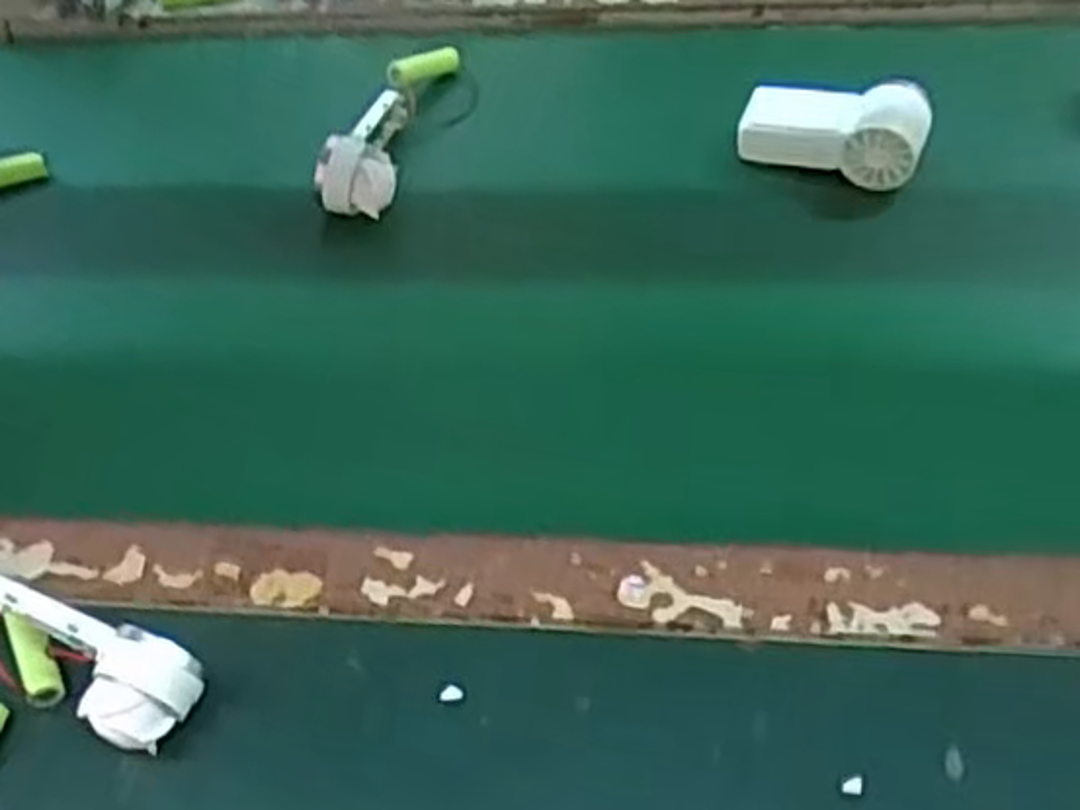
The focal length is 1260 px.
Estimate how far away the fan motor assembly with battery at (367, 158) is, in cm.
70.3
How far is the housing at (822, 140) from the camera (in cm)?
66.5
